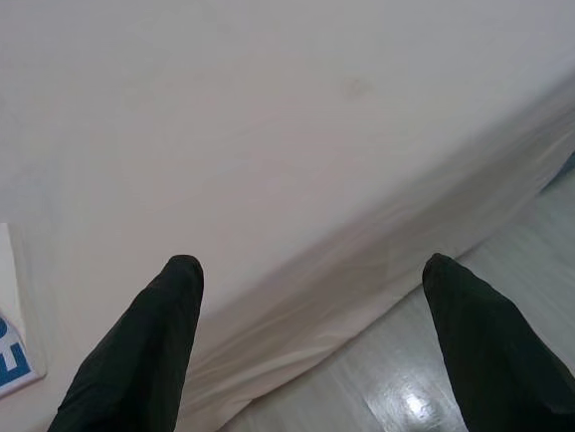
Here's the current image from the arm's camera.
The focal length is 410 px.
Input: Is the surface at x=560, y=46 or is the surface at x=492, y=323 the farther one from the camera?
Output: the surface at x=560, y=46
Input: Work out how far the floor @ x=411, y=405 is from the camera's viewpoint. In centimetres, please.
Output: 63.7 cm
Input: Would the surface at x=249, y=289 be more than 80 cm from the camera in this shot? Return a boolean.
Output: false
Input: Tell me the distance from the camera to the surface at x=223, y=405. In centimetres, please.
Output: 41.8 cm
